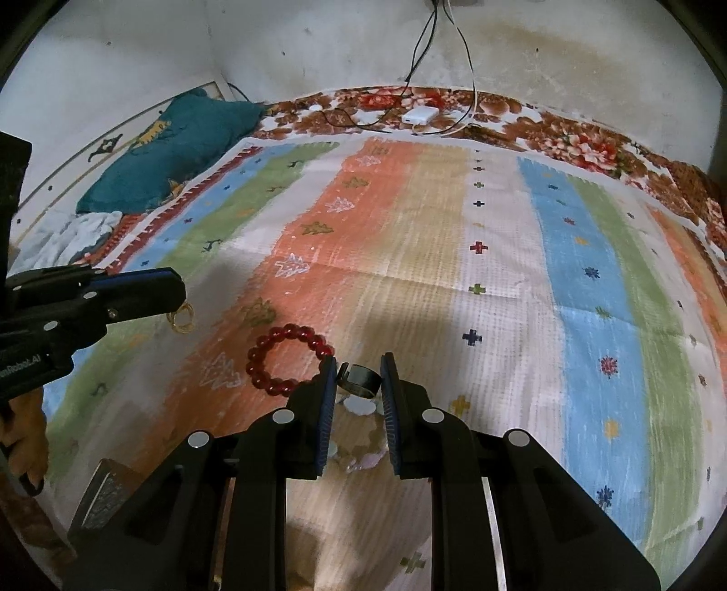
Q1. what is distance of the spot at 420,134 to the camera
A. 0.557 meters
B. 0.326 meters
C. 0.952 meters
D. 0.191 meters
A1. A

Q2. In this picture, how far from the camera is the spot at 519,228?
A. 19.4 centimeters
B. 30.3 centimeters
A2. B

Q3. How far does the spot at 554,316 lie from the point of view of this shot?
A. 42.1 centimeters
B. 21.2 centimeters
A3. B

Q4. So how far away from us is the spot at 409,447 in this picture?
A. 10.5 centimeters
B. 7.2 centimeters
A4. B

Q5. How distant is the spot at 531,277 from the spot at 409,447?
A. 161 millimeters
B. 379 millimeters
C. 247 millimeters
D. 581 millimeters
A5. C

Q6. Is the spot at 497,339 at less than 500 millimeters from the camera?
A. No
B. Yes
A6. B

